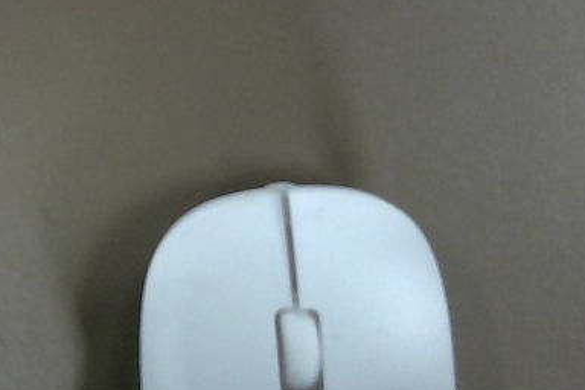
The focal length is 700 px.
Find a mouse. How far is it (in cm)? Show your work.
Location: (297, 361)
Edge pixels: (140, 369), (453, 369)
Size in pixels = 453 - 140 = 313 px
Physical size ~ 5.7 cm
Depth = focal length * physical size / size in pixels = 700 * 5.7 / 313 = 12.7 cm
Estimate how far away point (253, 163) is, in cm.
14.0
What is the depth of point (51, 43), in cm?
13.2
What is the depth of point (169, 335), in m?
0.13
